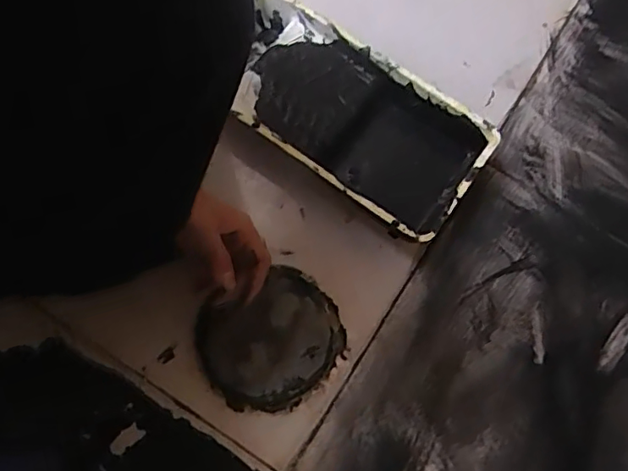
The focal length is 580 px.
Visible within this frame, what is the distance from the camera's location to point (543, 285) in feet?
2.127

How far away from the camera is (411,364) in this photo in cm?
61.2

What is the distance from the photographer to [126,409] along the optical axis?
23.04 inches

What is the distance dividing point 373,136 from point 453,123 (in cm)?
9.2

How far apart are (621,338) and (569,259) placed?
0.327 feet

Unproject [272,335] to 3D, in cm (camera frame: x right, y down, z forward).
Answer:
(-4.2, 10.1, 59.3)

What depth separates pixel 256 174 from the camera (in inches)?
26.12

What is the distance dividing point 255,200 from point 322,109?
0.130m

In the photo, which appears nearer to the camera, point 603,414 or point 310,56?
point 603,414

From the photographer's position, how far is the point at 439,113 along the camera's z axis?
66.2 cm

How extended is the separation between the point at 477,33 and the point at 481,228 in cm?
26.7

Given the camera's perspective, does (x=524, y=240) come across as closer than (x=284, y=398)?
No

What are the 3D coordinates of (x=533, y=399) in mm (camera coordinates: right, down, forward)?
(229, 171, 607)

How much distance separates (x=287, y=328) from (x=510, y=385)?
0.243 metres

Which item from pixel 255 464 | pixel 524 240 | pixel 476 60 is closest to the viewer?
pixel 255 464

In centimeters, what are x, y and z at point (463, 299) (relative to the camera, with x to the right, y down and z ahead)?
(16.4, 7.0, 63.9)

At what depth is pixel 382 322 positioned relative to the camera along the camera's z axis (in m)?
0.628

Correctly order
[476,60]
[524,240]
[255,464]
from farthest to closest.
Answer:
[476,60] > [524,240] > [255,464]

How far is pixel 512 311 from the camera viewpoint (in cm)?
64.3

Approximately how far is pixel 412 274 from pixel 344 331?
100 mm

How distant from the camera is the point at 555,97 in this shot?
2.406 ft

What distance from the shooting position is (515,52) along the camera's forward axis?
747 millimetres
